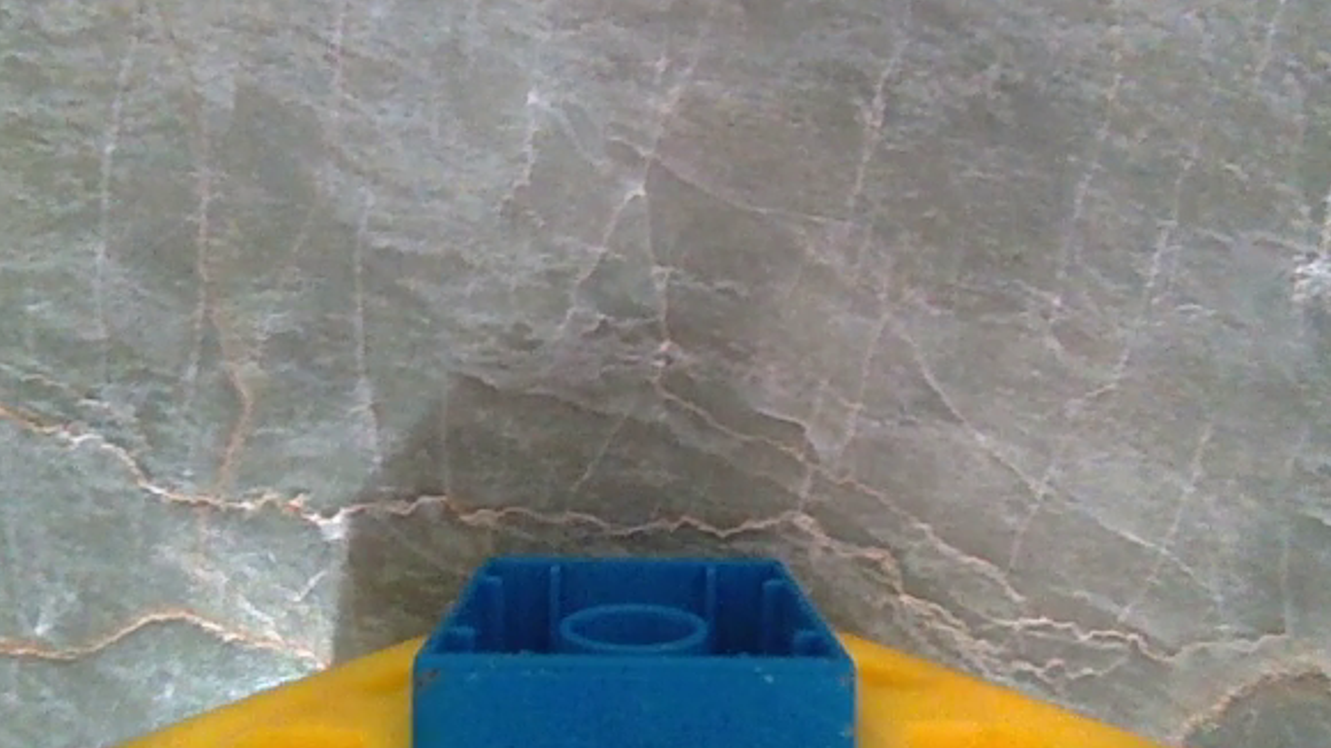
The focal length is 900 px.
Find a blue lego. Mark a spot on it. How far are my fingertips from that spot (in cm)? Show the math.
Where the fingertips would meet: at (637, 676), depth ≈ 9.3 cm
Blue lego: at (629, 737), depth ≈ 6.4 cm
Ahead = object depth - fingertip depth = 6.4 - 9.3 = -2.9 cm
Right of the fingertips ≈ -0.1 cm
Down from the fingertips ≈ -0.6 cm
Distance = √(ahead² + right² + down²) = √((-2.9)² + (-0.1)² + (-0.6)²) = 3.0 cm
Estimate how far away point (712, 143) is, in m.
0.096
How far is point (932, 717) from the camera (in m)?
0.071
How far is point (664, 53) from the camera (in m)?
0.096
